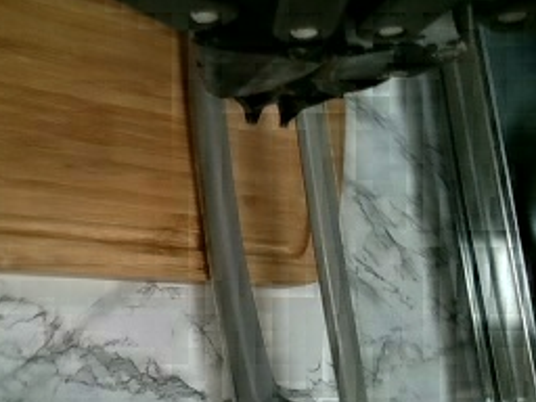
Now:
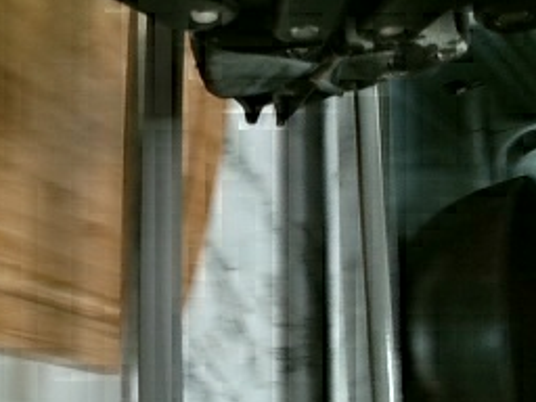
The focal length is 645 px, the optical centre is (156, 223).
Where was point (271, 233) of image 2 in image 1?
[405, 161]
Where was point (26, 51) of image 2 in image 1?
[187, 101]
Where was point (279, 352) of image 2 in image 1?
[428, 252]
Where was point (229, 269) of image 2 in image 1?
[372, 196]
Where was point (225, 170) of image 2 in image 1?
[354, 123]
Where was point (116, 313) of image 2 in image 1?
[280, 248]
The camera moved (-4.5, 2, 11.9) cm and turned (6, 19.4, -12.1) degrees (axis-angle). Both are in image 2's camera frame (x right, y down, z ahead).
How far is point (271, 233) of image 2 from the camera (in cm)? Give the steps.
Match in image 1: (405, 161)
Lens distortion: small
Corrected for the turn = (405, 161) rotated by (-6, -19.4, 12.1) degrees = (176, 258)
Parallax in x = 176 − 271 = -95 px
Pixels from centre = 176 − 156 = 20 px
Depth = (focal length × move right − pixels from centre × move ahead) ÷ parallax = (645 × (-4.5) − 20 × 11.9) ÷ (-95) = (-2902.5 − 238) ÷ (-95) = -3140.5 ÷ (-95) = 33.1 cm
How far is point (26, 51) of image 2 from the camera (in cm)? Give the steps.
Match in image 1: (187, 101)
Lens distortion: small
Corrected for the turn = (187, 101) rotated by (-6, -19.4, 12.1) degrees = (-15, 153)
Parallax in y = 153 − 51 = 102 px
Pixels from centre = 153 − 223 = -70 px
Depth = (focal length × move down − pixels from centre × move ahead) ÷ parallax = (645 × 2 − (-70) × 11.9) ÷ 102 = (1290 − (-833)) ÷ 102 = 2123 ÷ 102 = 20.8 cm
